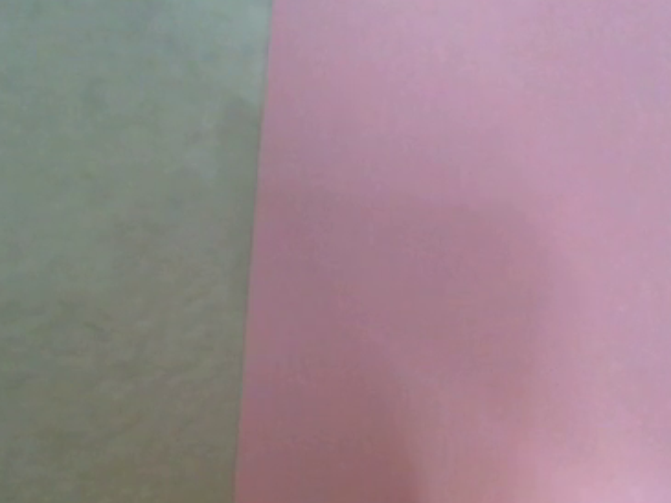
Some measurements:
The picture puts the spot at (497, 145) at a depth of 8.3 cm.
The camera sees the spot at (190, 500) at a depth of 7.9 cm.
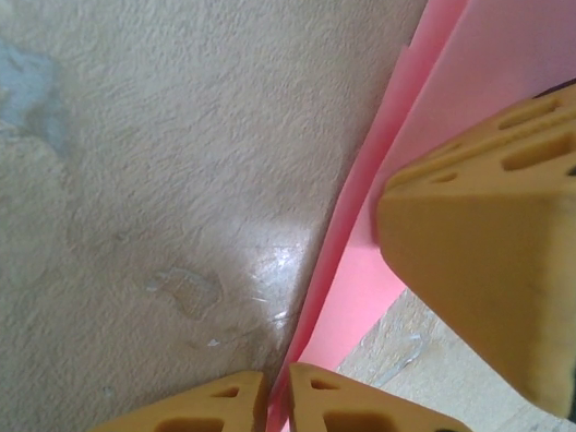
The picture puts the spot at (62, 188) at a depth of 6.2 cm.
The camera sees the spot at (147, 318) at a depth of 7.4 cm.
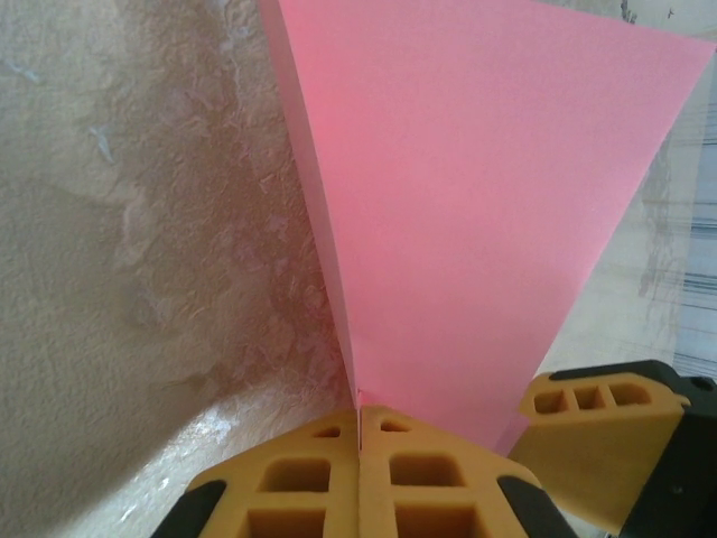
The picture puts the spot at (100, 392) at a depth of 8.1 cm.
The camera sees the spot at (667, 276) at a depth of 45.7 cm.
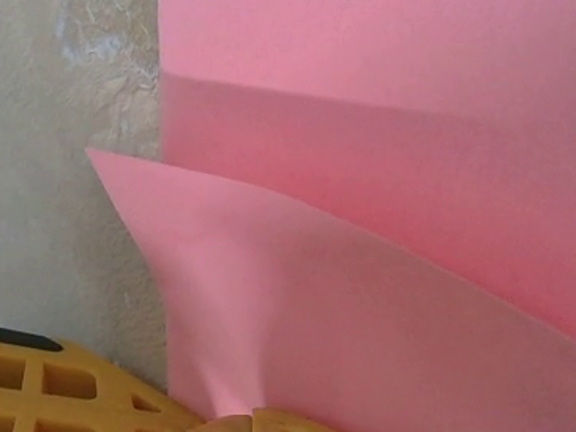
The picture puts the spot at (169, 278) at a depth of 9.9 cm.
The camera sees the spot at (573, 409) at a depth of 6.7 cm.
